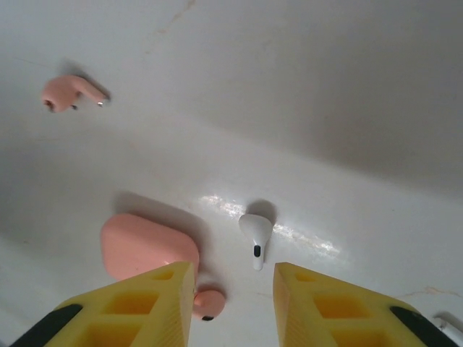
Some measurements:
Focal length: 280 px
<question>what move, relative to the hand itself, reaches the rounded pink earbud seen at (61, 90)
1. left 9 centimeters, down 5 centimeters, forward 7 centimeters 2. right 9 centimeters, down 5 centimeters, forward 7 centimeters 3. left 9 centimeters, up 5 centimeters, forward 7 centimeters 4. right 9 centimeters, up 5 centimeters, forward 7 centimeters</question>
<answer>3. left 9 centimeters, up 5 centimeters, forward 7 centimeters</answer>
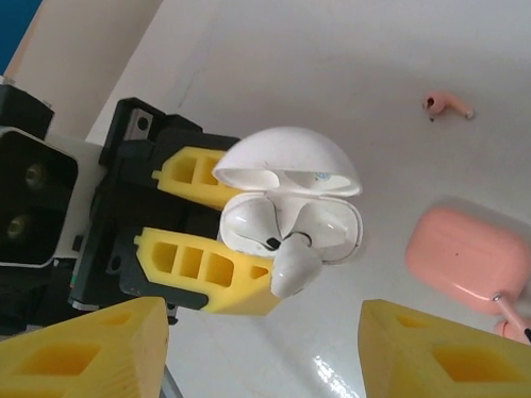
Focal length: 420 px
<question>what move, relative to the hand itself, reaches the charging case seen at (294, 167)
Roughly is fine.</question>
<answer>Right 1 centimeter, up 2 centimeters, forward 4 centimeters.</answer>
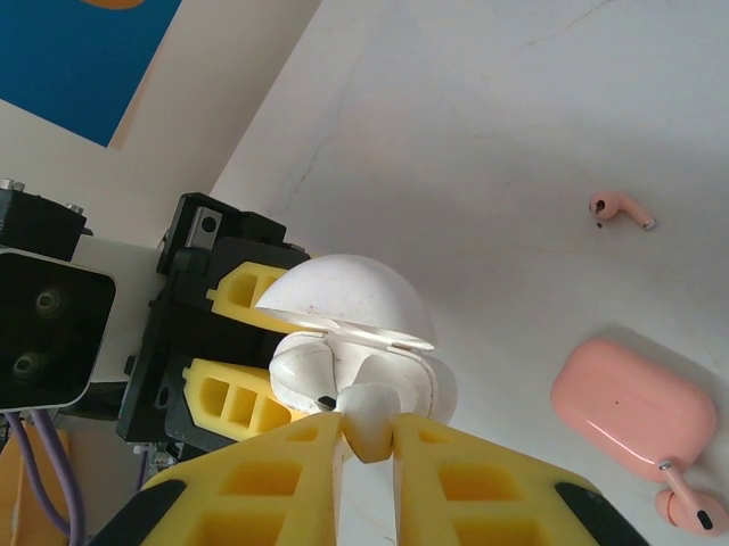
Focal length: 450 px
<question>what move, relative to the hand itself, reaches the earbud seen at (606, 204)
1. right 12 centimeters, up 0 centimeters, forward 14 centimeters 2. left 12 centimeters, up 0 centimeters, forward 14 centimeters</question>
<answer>1. right 12 centimeters, up 0 centimeters, forward 14 centimeters</answer>
